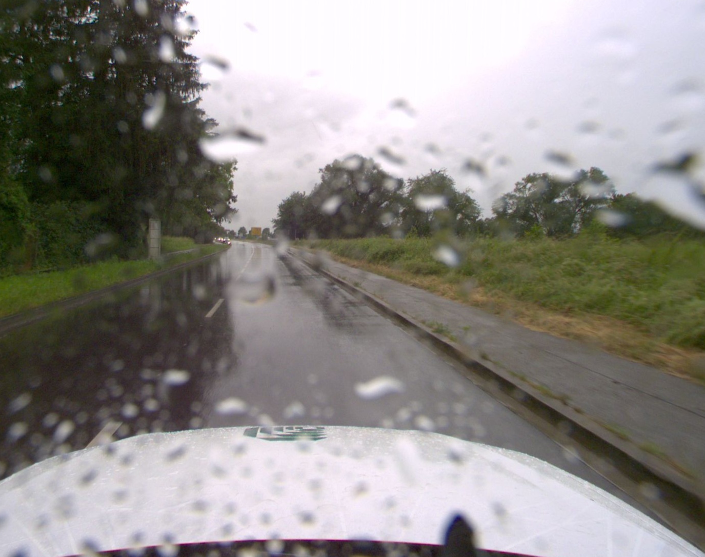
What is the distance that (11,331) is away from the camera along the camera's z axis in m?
9.02

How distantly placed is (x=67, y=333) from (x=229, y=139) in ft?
85.9

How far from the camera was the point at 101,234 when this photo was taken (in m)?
24.5

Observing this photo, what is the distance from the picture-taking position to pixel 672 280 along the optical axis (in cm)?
880

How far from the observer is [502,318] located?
31.6ft

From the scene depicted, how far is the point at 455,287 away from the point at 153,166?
76.0ft

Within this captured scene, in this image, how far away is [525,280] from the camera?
11666 mm

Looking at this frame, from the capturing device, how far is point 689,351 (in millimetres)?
6553

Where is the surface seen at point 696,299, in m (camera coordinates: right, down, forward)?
(4.43, 0.23, 7.41)

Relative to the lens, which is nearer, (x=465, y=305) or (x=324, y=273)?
(x=465, y=305)

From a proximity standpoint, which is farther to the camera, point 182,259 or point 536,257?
point 182,259

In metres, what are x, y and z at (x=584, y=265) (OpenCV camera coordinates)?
(4.87, -0.32, 11.64)

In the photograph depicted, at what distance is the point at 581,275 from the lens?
11499mm

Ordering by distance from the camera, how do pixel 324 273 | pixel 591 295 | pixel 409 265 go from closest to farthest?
1. pixel 591 295
2. pixel 409 265
3. pixel 324 273

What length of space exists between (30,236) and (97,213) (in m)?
5.99

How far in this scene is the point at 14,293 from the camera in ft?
30.7

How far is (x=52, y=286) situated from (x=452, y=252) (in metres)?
13.9

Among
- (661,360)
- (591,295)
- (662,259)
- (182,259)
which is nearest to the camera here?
(661,360)

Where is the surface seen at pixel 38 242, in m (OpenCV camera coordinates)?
(-12.89, -1.41, 18.59)

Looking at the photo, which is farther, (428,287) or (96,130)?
(96,130)

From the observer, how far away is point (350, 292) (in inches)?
570

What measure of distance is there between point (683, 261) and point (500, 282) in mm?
3551

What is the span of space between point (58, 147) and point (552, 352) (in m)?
26.3
